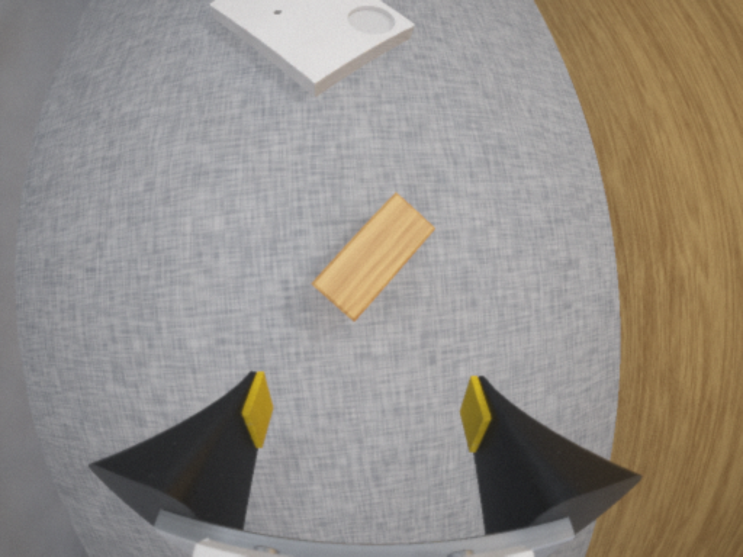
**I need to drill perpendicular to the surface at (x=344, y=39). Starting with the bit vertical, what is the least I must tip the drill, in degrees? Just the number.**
0

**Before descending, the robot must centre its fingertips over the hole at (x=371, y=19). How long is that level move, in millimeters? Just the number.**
235

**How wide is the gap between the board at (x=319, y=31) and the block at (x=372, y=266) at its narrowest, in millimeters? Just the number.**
92

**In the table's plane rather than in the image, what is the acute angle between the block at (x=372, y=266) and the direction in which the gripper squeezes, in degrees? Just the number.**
50

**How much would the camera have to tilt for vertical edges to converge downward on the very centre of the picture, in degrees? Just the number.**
9

